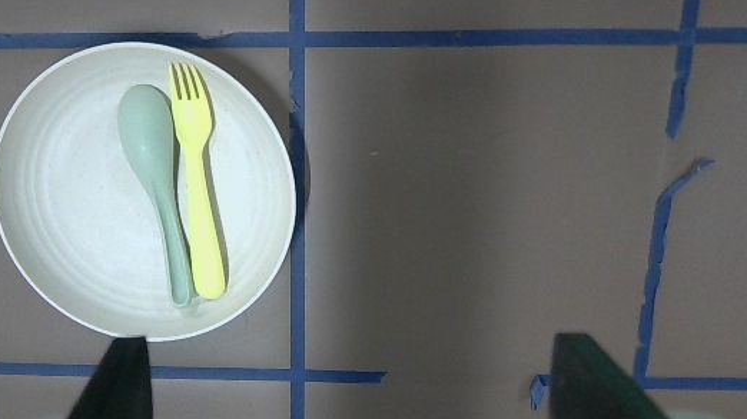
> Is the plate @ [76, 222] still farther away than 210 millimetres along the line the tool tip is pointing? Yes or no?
yes
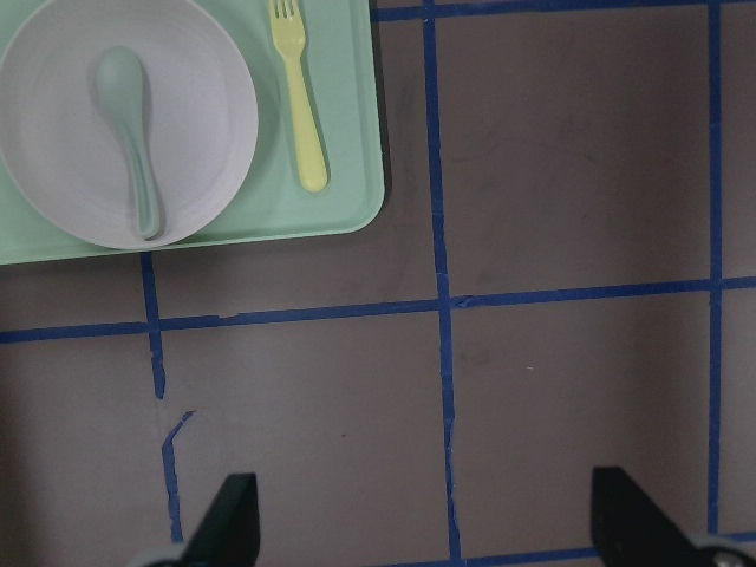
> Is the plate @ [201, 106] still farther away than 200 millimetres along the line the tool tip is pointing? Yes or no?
yes
